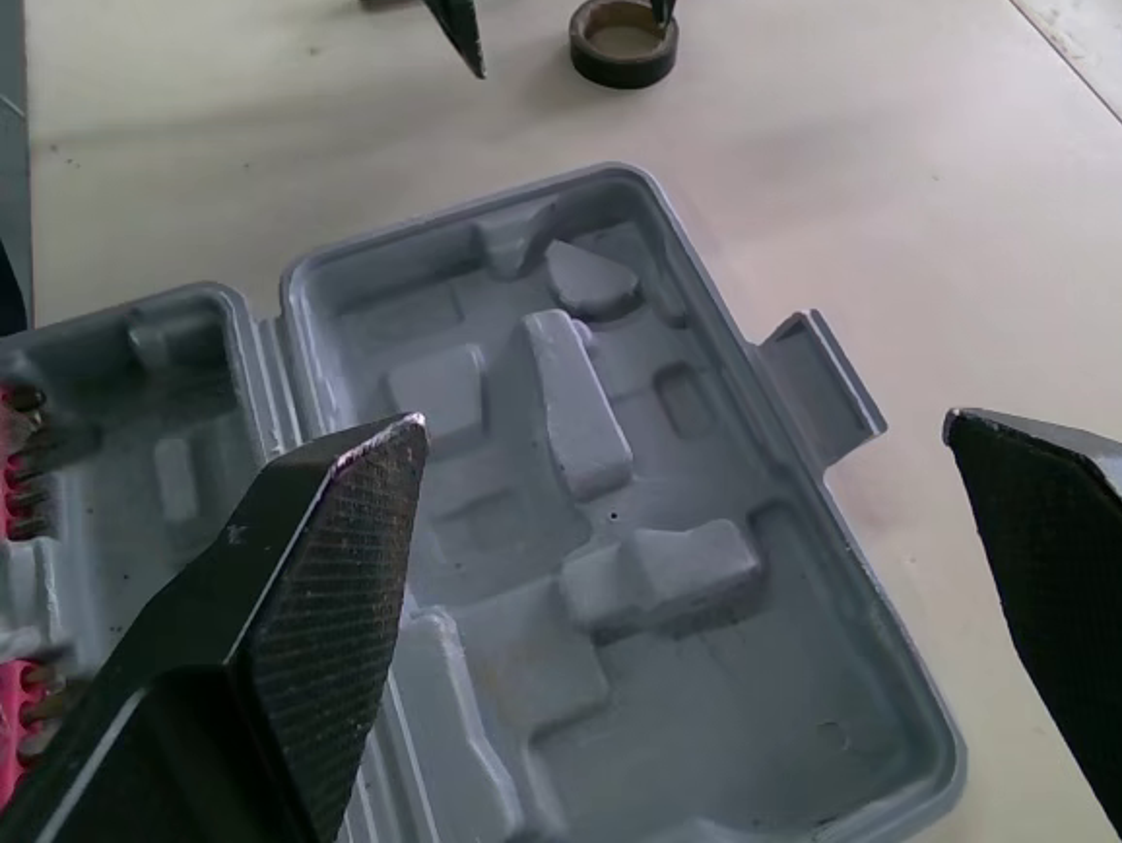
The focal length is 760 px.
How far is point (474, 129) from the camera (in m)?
0.277
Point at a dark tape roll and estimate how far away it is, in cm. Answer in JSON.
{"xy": [618, 70], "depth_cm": 28.0}
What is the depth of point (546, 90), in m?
0.287
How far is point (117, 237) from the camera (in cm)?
25.2
